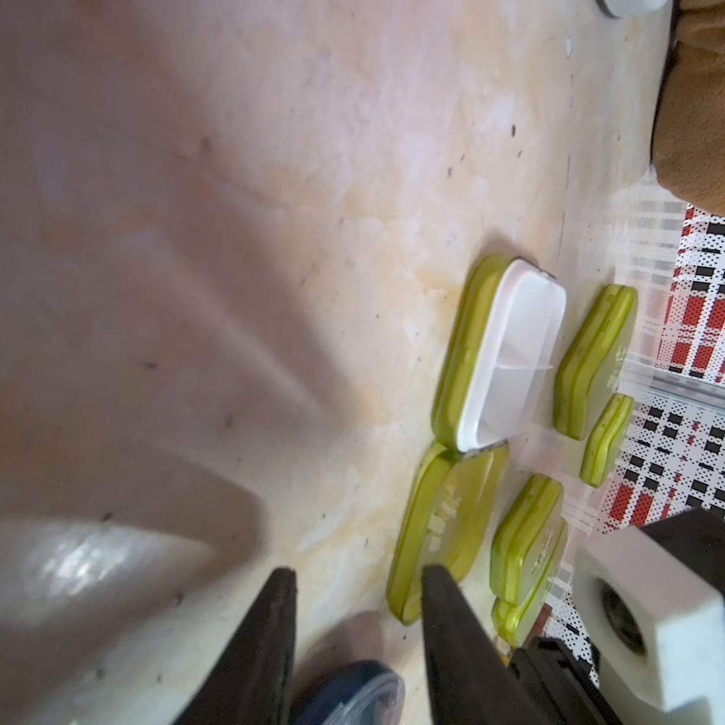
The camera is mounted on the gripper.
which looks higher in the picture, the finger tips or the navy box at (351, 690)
The finger tips.
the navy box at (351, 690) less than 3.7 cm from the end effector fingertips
No.
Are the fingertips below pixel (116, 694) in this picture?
No.
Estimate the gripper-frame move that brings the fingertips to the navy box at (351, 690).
0.1 cm left / 6.9 cm down / 1.3 cm forward.
